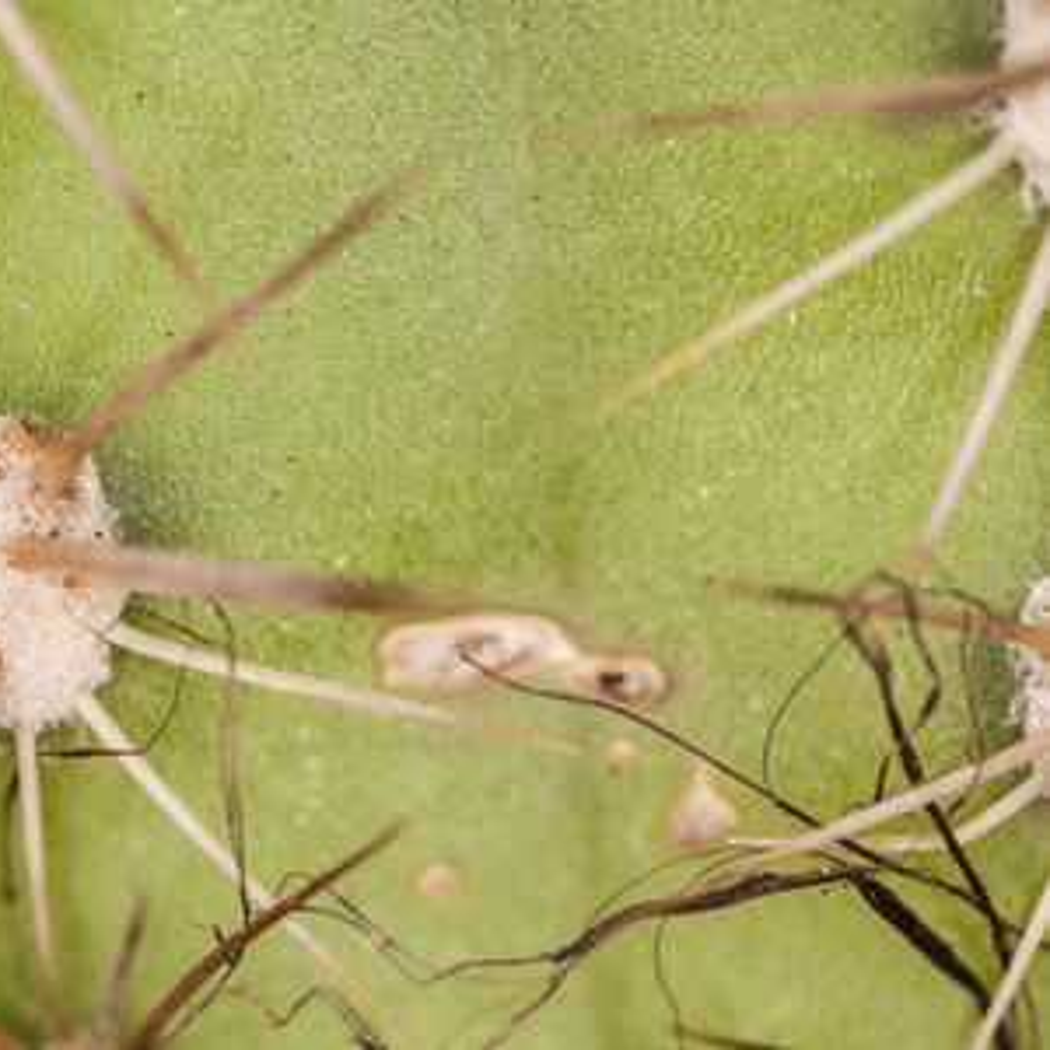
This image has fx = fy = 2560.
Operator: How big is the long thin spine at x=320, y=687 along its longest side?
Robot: That's around 1.3 centimetres.
